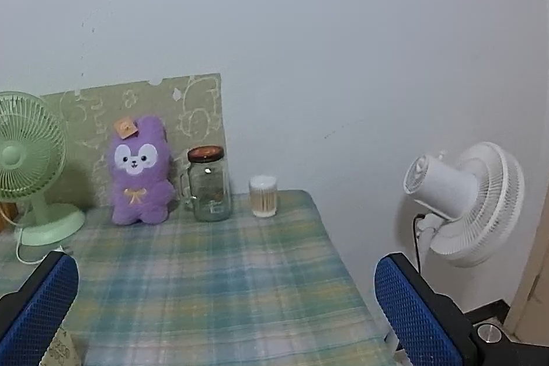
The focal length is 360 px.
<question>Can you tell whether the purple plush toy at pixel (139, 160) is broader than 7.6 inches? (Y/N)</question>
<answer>N</answer>
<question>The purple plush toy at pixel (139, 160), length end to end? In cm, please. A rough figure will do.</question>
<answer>approximately 22 centimeters</answer>
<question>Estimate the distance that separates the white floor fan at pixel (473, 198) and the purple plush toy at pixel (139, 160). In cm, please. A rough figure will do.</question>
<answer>approximately 71 centimeters</answer>
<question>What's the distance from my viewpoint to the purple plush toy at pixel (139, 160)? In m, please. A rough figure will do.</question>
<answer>approximately 0.72 meters</answer>
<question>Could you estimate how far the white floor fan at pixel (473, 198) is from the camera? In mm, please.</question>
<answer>approximately 633 millimeters</answer>
